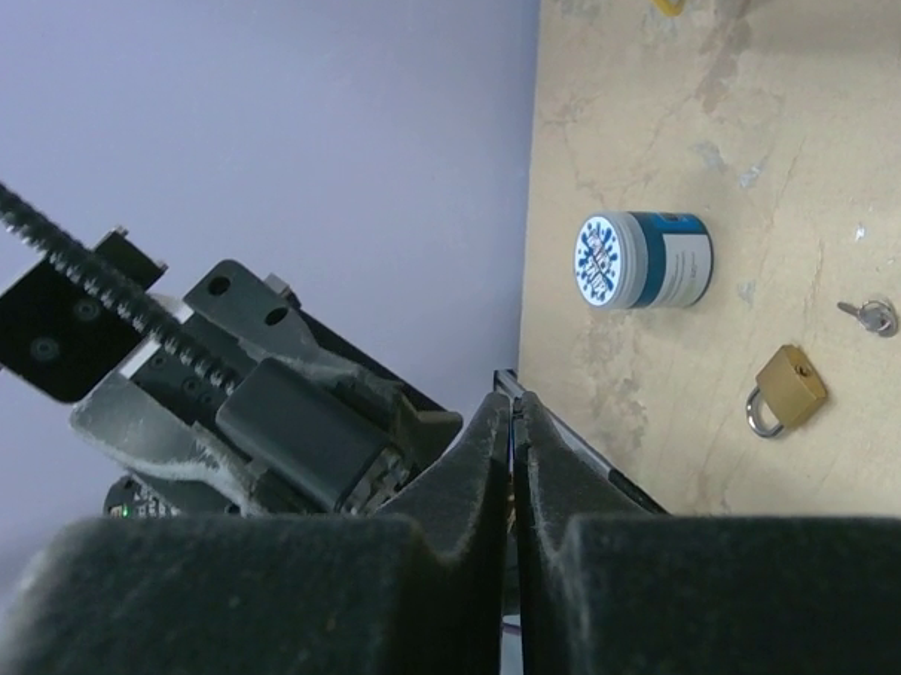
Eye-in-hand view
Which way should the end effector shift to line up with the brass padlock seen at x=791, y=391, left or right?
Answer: For the brass padlock seen at x=791, y=391, it's right.
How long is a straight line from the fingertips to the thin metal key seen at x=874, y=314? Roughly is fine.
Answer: Around 0.24 metres to the thin metal key seen at x=874, y=314.
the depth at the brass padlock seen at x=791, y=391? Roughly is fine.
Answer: I'd say 0.35 metres.
